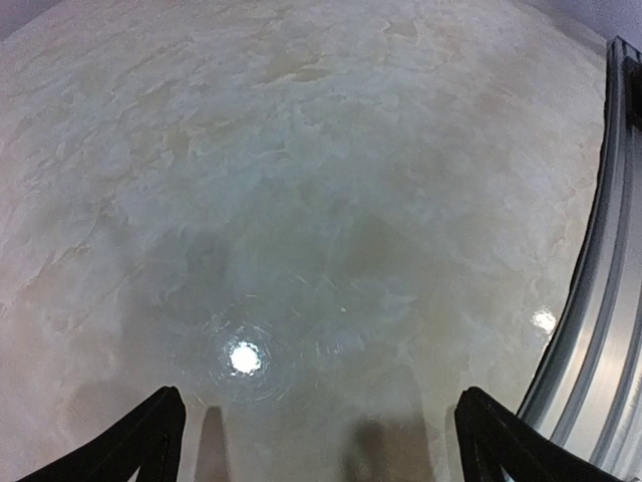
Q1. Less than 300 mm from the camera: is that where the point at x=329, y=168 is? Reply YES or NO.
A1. YES.

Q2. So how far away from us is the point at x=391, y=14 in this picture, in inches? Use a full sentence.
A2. The z-distance from the camera to the point at x=391, y=14 is 10.5 in.

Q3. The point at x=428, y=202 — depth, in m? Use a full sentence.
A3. In this image, the depth of the point at x=428, y=202 is roughly 0.163 m.

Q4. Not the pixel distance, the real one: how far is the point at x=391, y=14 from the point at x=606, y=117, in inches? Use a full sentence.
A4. Between the point at x=391, y=14 and the point at x=606, y=117, the distance is 8.6 in.

